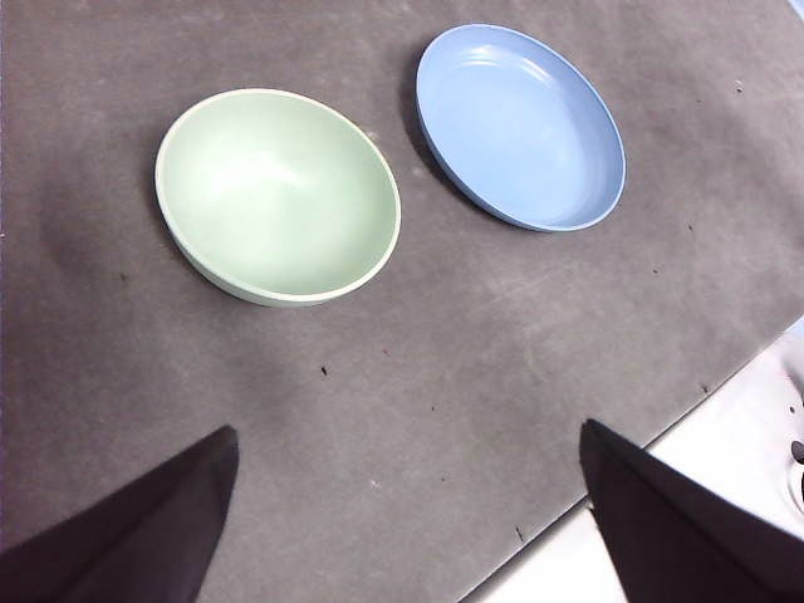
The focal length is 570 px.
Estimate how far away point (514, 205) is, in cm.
45.9
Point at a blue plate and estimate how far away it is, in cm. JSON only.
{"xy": [518, 126], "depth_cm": 49.8}
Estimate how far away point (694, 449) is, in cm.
44.5
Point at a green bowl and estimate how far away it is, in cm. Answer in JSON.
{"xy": [278, 195], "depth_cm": 36.7}
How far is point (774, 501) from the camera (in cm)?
45.8
